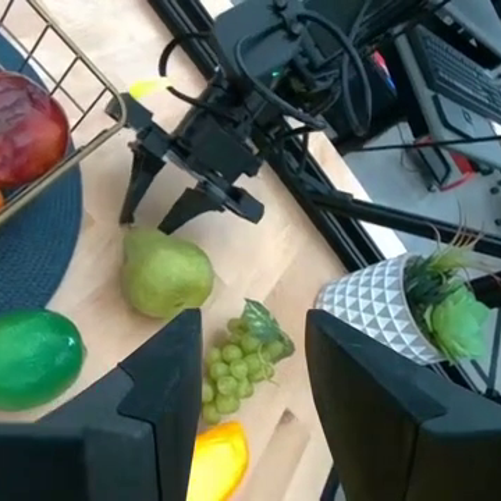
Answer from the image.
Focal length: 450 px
- Starting at the middle of the photo, does the path to the green pear at <169, 270> head away from or towards the right border?
- Away from.
- If the goal is to get the green pear at <169, 270> farther from the photo's vertical midline, should I tap its left or right side?
- Right.
- Which half of the picture (right or left) would you mask so that the lime at <22, 352> disappears?
- Left.
